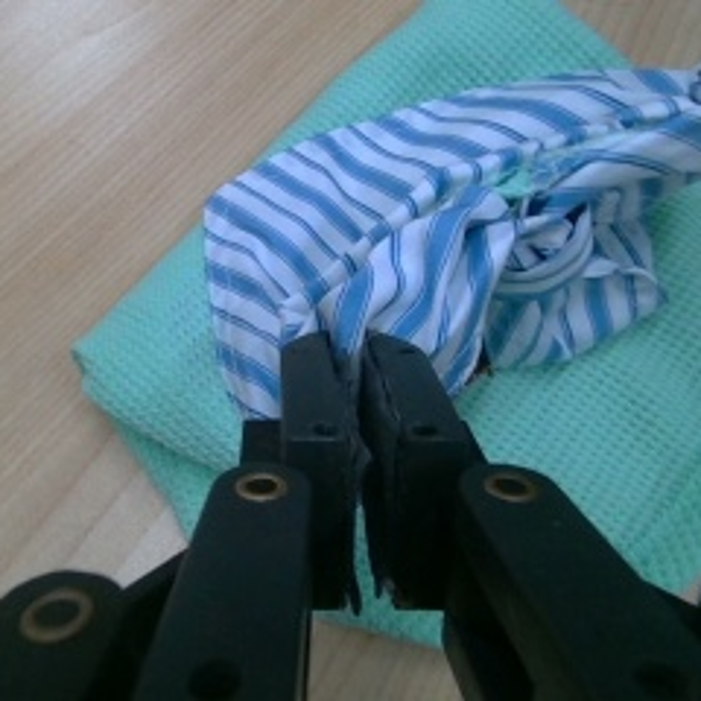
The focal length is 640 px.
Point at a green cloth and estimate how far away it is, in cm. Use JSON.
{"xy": [652, 422], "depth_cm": 15.3}
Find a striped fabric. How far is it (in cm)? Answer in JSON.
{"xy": [436, 226], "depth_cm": 10.9}
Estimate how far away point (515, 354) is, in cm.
15.3
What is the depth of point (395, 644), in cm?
13.6
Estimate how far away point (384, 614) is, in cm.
13.3
